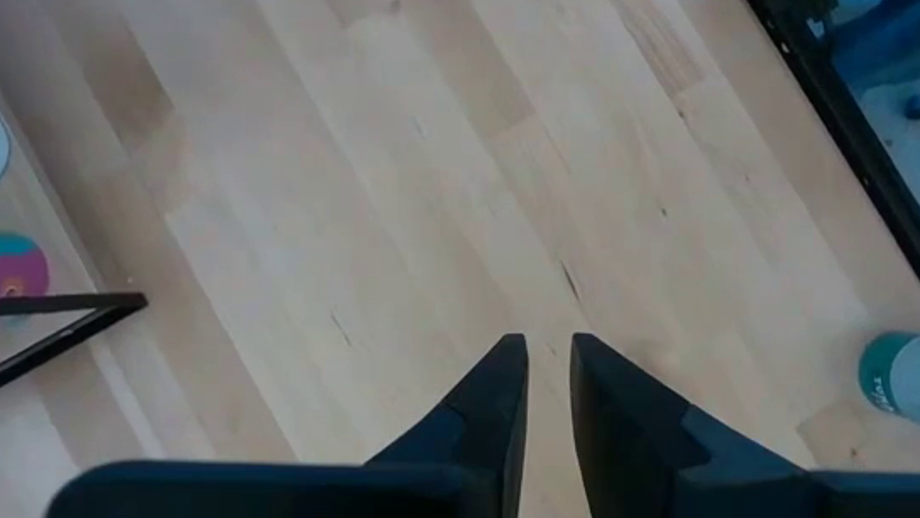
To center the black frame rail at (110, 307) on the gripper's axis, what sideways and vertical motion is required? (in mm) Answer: Move the gripper 266 millimetres to the left and 97 millimetres down.
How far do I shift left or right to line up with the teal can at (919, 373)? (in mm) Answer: Maybe 289 millimetres to the right.
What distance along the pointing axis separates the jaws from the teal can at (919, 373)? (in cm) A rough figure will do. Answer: The teal can at (919, 373): 24 centimetres.
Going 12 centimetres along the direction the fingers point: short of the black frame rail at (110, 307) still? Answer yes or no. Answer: yes
